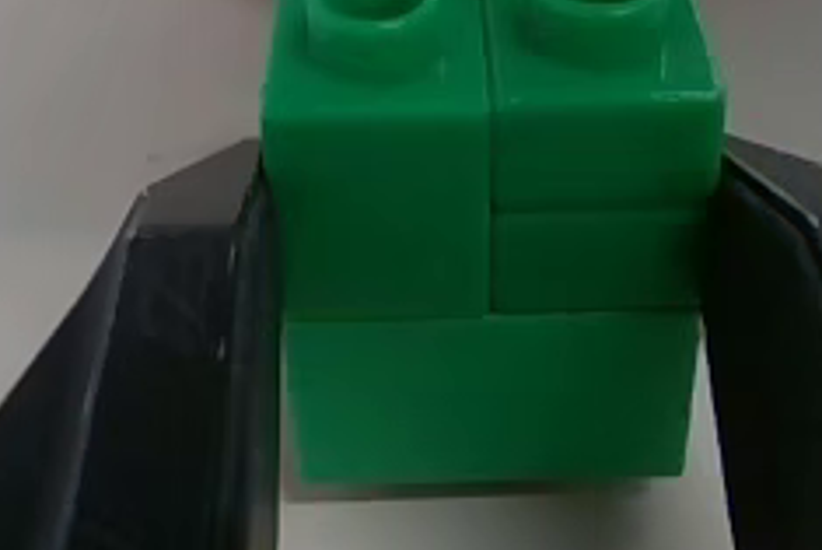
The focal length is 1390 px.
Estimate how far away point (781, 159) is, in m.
0.094
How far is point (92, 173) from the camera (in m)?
0.131
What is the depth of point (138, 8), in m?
0.155
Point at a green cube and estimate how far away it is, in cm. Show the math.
Position in the image: (376, 92)
Edges: (264, 91), (487, 91)
Size in pixels = 487 - 264 = 223 px
True size: about 1.5 cm
Distance from the camera = focal length * true size / size in pixels = 1390 * 1.5 / 223 = 9.3 cm
